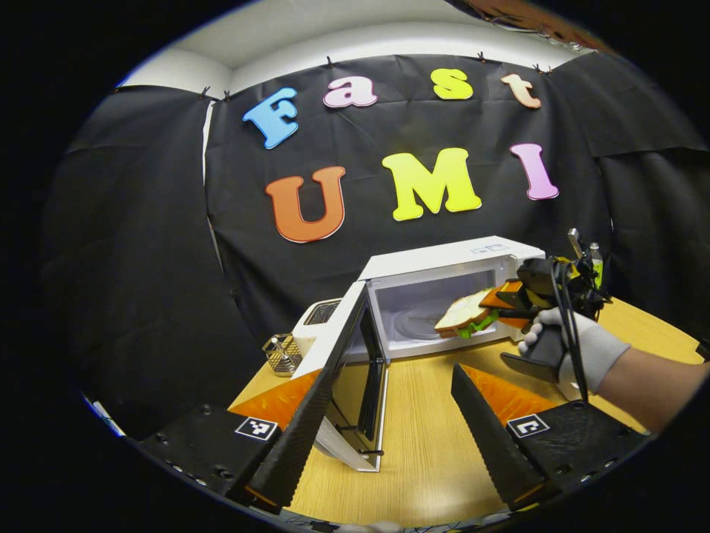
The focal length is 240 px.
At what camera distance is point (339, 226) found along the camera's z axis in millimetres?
817

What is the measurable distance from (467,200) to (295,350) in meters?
0.78

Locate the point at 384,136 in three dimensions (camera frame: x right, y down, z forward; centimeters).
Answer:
(8.7, -55.1, 75.7)

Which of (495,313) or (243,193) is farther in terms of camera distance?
(243,193)

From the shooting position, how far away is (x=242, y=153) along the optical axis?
795 millimetres

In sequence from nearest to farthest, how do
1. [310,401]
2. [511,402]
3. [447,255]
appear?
[511,402] < [310,401] < [447,255]

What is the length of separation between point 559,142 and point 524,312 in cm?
101.1

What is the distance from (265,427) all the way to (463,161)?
0.95 metres

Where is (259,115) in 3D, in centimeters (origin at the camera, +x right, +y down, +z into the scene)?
(-45.5, -73.1, 76.4)

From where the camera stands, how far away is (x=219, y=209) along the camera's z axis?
81.7 cm

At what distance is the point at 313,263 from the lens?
0.84 meters

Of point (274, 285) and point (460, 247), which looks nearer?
point (460, 247)

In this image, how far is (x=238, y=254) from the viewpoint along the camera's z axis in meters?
0.84

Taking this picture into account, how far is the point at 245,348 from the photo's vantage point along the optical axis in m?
0.85

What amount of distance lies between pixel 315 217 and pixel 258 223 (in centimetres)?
22.4

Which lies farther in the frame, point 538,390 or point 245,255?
point 245,255

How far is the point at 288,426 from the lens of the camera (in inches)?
3.06

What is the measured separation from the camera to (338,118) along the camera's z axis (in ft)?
2.48

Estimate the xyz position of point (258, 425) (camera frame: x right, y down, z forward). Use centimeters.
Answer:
(-4.4, 7.2, 7.0)

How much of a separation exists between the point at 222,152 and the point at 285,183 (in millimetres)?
389

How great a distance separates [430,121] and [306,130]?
1.576ft

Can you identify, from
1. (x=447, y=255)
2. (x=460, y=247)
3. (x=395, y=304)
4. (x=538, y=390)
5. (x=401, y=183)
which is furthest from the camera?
(x=401, y=183)

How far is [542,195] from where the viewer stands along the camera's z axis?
0.68 m
